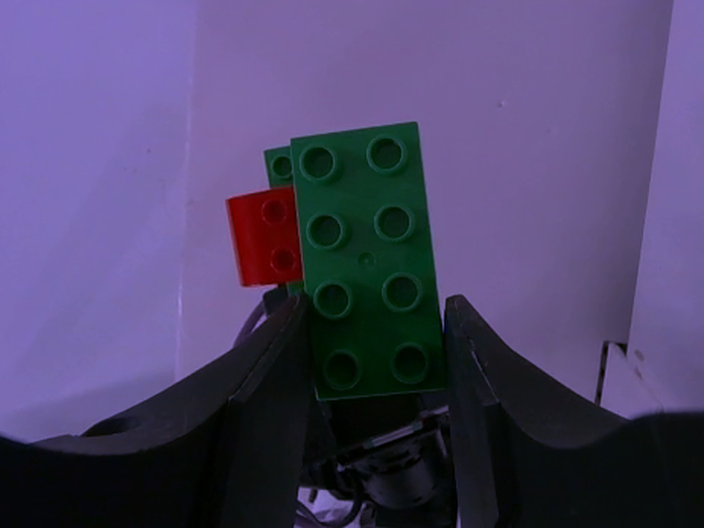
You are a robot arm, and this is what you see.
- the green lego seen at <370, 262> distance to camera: 0.137 metres
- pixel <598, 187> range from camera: 0.690 metres
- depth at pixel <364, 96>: 0.713 metres
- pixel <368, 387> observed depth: 0.138 metres
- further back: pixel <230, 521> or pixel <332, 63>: pixel <332, 63>
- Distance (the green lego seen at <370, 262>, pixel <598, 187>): 0.630 metres
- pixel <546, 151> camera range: 0.691 metres
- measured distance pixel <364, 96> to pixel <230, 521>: 0.678 metres
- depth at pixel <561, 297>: 0.722 metres
